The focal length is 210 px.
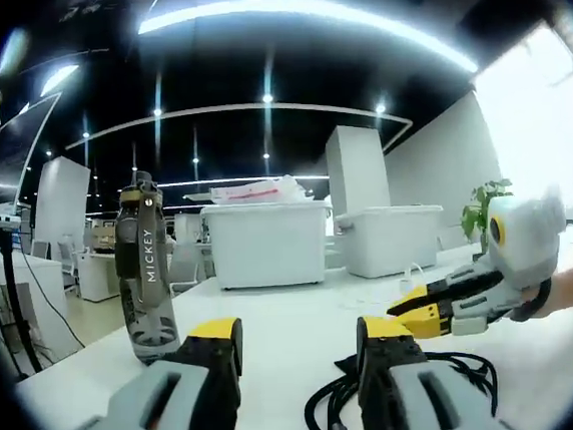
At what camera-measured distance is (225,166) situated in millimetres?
4776

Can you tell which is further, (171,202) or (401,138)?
(171,202)

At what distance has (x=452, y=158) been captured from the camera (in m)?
2.279

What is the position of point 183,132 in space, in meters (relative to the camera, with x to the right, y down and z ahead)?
(-1.925, -1.511, 3.371)

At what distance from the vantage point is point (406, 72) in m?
1.935

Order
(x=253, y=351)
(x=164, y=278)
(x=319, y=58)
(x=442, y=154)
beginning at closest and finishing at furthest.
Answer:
(x=164, y=278) → (x=253, y=351) → (x=319, y=58) → (x=442, y=154)

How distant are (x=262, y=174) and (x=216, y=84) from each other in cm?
293.0

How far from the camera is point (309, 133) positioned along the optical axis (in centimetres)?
373.6

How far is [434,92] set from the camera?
211.6cm

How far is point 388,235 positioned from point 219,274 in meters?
0.586

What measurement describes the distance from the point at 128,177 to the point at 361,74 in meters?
5.245

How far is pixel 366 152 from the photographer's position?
2.998 metres

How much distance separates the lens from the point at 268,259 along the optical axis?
2.201 ft

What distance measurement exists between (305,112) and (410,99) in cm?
170.9

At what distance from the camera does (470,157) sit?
1918mm

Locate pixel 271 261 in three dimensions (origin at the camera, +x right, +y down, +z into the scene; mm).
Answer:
(-48, 149, 671)

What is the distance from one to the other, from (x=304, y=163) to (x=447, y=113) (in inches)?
131.94

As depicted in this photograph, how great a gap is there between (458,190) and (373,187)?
131.8cm

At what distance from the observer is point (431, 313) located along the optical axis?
0.136 m

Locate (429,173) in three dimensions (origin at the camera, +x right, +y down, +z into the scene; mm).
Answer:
(2325, -682, 2832)

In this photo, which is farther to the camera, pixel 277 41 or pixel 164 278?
pixel 277 41

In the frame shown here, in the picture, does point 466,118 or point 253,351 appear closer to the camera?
point 253,351

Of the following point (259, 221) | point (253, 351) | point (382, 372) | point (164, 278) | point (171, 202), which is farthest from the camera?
point (171, 202)
